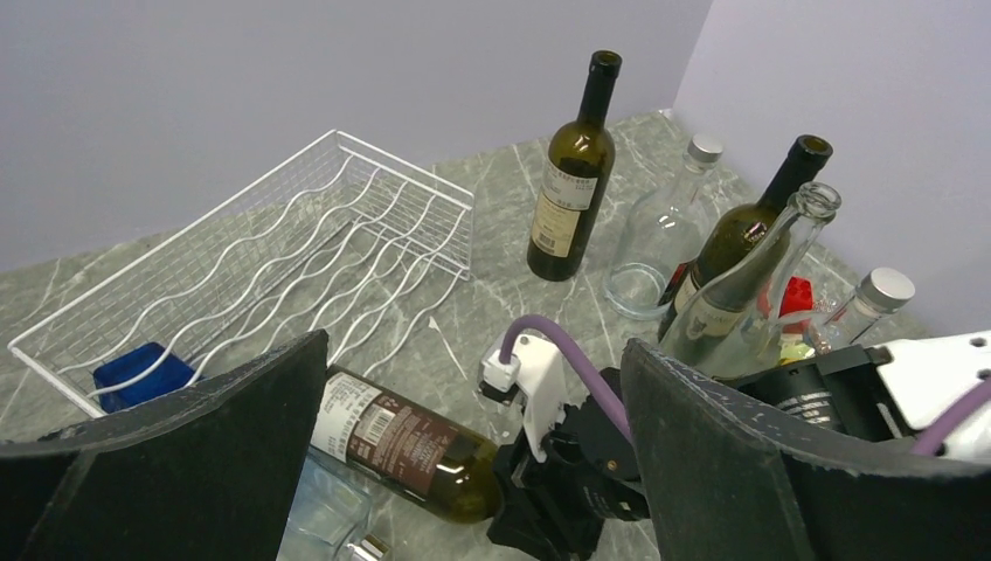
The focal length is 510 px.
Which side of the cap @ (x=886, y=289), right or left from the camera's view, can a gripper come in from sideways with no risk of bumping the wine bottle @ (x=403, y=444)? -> right
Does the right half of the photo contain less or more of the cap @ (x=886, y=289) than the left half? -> more
